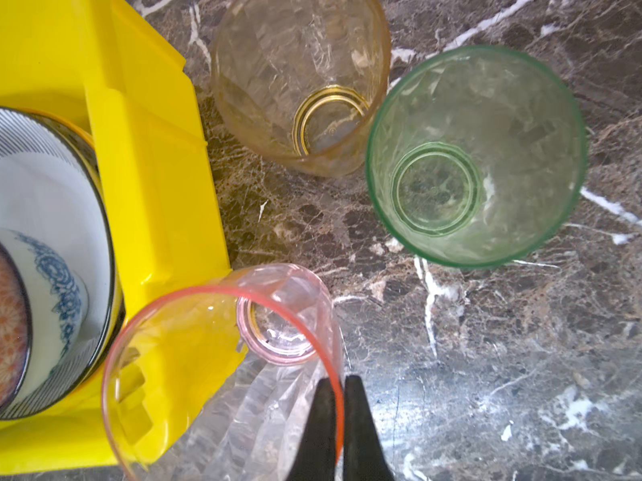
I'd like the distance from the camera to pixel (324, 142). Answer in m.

0.21 m

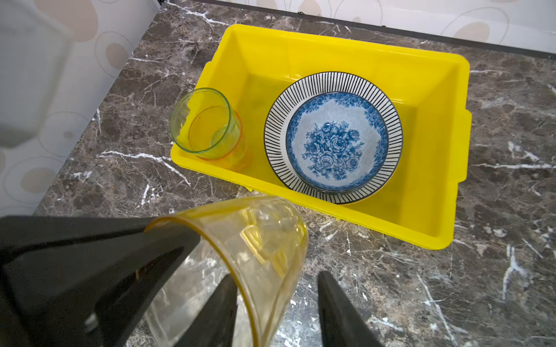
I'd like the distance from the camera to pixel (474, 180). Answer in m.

0.31 m

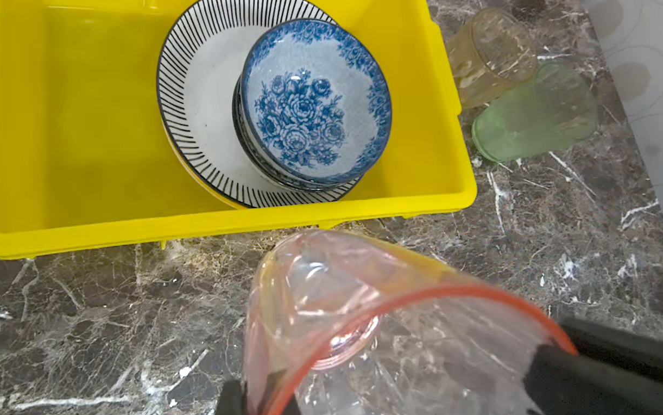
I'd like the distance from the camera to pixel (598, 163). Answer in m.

0.59 m

